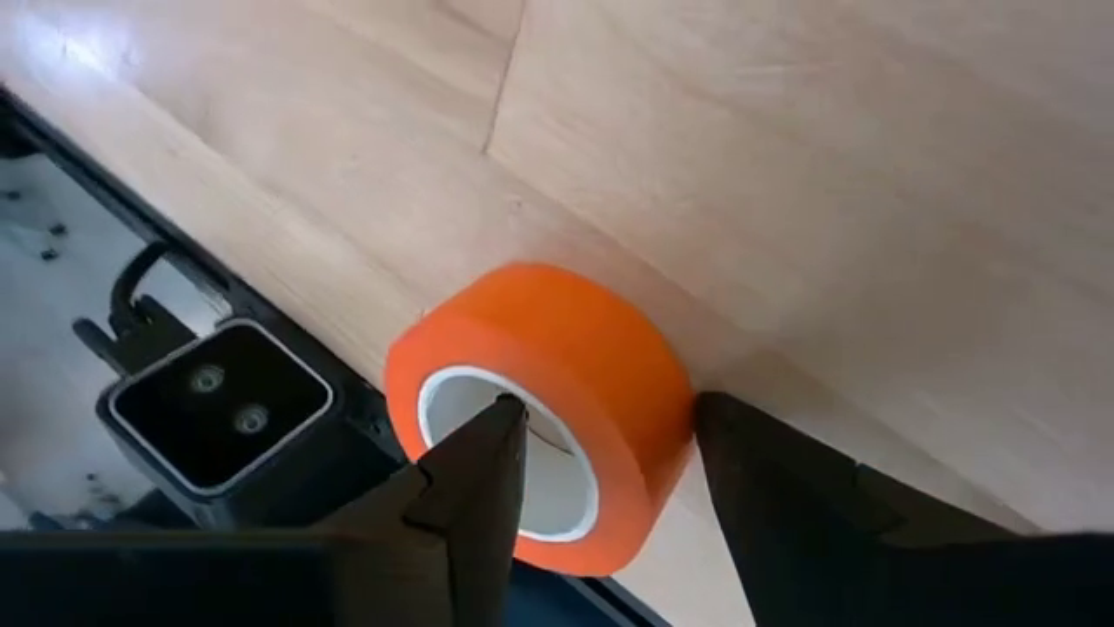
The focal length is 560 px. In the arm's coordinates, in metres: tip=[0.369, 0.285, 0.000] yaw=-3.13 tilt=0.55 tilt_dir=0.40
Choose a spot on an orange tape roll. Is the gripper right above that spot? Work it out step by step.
Orange tape roll: at (543, 411)
Spot straight below the gripper: (613, 414)
Offset right in the picture: about -0.007 m
Offset up in the picture: about 0.008 m
Picture right, in the arm's axes = (cos(yaw), sin(yaw)) = (cos(-3.13), sin(-3.13)) = (-1.000, -0.012)
Picture up, in the arm's axes = (-sin(yaw), cos(yaw)) = (0.012, -1.000)
Move = offset right * picture right + offset up * picture up = -0.007 * (-1.000, -0.012) + 0.008 * (0.012, -1.000) = (0.007, -0.008) m
Goal = tip + move = (0.369, 0.285) + (0.007, -0.008) = (0.376, 0.277) m
Length of the move = sqrt(0.007^2 + (-0.008)^2) = 0.011 m
Lined up (within 0.02 m)? 0.011 < 0.02, so yes
